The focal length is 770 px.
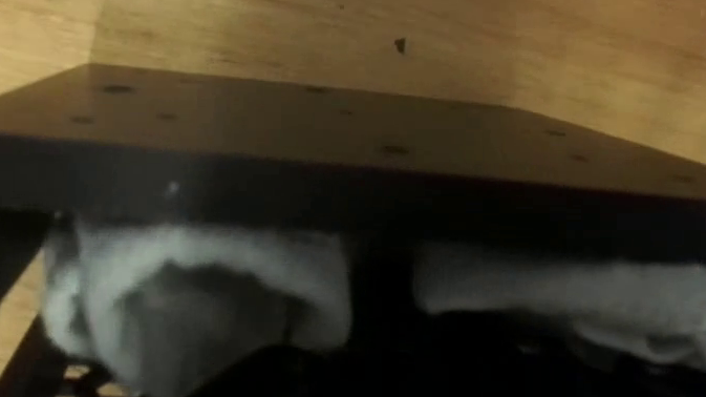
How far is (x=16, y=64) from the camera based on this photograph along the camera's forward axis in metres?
0.221

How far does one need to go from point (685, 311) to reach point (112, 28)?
17.2cm

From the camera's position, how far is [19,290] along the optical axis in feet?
0.768

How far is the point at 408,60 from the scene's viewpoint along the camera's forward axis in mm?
241

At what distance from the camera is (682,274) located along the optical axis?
122mm

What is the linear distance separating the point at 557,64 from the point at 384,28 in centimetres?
5.7

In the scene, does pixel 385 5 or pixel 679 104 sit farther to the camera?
pixel 679 104

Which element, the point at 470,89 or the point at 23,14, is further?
the point at 470,89

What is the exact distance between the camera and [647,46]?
25.3 cm

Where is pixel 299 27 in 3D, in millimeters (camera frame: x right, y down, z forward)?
(-17, -52, 233)

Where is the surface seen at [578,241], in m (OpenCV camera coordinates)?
(0.032, 0.006, 0.114)

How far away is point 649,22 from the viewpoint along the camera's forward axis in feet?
0.824

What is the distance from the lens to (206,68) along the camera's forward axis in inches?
9.08

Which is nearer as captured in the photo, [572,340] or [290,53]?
[572,340]

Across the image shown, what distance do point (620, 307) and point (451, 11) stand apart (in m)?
0.138

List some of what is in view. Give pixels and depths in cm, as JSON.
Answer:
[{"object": "white towel", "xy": [606, 294], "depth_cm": 12.4}]

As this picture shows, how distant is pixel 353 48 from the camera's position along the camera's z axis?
23.7cm
